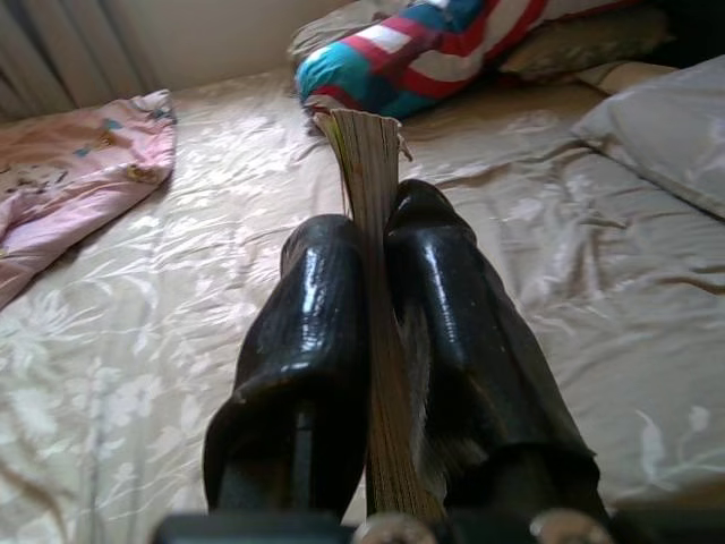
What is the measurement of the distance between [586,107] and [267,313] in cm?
109.2

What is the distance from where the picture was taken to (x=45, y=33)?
1210 millimetres

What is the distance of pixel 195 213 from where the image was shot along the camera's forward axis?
85.1 cm

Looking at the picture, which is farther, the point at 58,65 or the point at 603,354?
the point at 58,65

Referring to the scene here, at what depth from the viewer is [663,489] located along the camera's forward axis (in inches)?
16.05

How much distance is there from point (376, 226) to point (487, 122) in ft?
3.194

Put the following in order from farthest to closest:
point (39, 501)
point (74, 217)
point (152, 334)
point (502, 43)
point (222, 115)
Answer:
point (222, 115) > point (502, 43) > point (74, 217) > point (152, 334) > point (39, 501)

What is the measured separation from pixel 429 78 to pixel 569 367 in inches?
27.68

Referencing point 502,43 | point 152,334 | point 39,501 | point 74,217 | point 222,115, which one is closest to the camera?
point 39,501

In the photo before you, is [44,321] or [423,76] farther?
[423,76]

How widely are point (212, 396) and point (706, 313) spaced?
603mm

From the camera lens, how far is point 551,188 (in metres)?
0.788

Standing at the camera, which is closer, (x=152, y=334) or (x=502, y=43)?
(x=152, y=334)

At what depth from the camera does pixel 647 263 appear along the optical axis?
0.624 metres

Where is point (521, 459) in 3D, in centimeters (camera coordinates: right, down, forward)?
(2.6, 3.0, 6.9)

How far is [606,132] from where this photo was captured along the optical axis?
817 millimetres

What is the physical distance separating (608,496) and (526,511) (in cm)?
43.9

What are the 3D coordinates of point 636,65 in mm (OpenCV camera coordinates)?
(623, -452, 995)

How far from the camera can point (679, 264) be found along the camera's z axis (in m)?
0.612

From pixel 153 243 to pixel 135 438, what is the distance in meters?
0.389

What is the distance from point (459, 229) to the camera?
0.284 ft

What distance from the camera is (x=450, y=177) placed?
2.771ft

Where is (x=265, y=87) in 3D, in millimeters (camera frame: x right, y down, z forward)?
(-265, -523, 1311)
